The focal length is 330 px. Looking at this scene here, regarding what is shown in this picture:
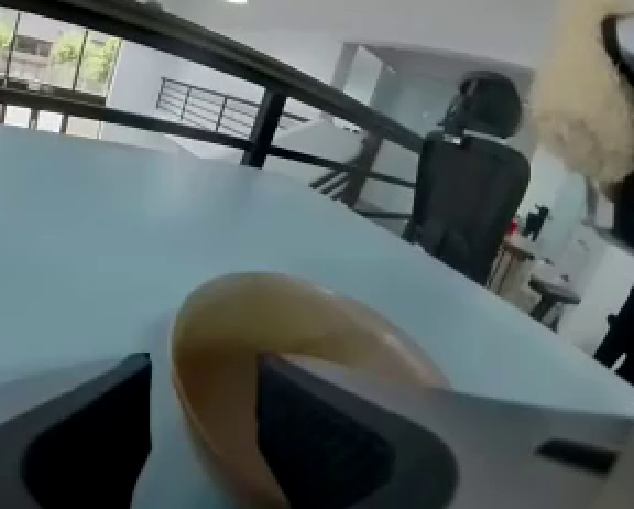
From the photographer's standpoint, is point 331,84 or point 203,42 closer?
point 203,42

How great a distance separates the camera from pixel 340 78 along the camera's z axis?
15.266 feet

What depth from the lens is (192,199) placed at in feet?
1.38

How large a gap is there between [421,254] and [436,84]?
236.32 inches

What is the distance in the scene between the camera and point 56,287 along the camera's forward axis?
6.78 inches

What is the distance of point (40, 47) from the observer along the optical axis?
4.47 m

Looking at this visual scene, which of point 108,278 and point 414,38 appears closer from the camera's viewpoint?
point 108,278

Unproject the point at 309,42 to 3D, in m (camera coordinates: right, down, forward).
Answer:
(0.055, -3.236, 4.638)

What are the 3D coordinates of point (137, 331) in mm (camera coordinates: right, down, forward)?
(-104, 50, 181)

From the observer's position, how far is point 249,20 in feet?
17.12

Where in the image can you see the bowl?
[318, 342]

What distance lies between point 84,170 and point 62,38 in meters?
7.92

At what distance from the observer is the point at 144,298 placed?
21.0cm

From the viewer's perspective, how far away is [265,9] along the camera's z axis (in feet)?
16.29

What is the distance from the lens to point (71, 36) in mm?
4801

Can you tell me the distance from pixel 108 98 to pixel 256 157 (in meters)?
7.61

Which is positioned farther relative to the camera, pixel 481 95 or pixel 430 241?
pixel 430 241

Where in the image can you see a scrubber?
[584,98]

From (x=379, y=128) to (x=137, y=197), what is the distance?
117.3 cm
